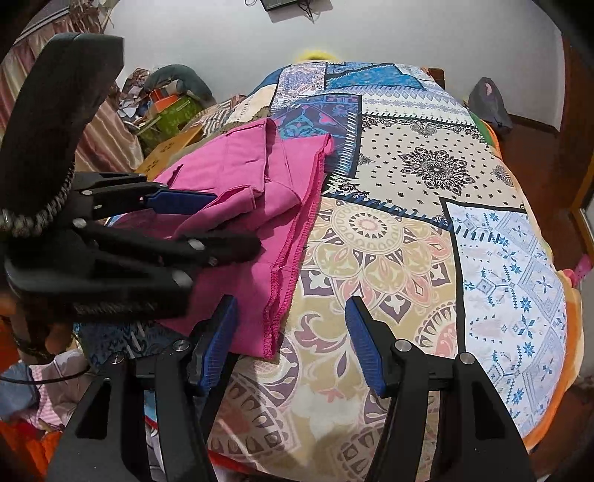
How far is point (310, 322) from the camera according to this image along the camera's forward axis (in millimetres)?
119

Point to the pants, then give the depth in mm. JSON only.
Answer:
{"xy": [238, 174], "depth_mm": 193}

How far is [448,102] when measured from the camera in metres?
0.307

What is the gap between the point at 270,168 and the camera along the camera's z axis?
0.207m

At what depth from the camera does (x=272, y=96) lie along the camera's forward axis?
62.5 cm

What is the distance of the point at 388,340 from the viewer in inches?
3.11

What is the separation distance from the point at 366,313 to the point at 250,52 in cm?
181.7

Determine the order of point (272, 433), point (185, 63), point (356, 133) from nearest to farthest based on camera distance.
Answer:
point (272, 433)
point (356, 133)
point (185, 63)

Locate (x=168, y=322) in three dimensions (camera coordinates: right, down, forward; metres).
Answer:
(-0.071, 0.045, 0.115)

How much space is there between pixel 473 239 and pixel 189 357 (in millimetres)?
236

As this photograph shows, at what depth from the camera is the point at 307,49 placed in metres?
1.119

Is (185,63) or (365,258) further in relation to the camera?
(185,63)

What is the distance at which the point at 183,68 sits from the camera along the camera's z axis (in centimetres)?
123.6

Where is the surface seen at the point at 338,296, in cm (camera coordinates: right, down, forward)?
(2.8, 2.9, 12.9)

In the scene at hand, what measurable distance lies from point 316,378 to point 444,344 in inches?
3.40

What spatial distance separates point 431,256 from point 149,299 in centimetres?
18.1

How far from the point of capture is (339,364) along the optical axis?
0.344 ft

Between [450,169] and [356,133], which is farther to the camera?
[356,133]

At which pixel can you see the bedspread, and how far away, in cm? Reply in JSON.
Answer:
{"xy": [427, 171], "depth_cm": 24.0}
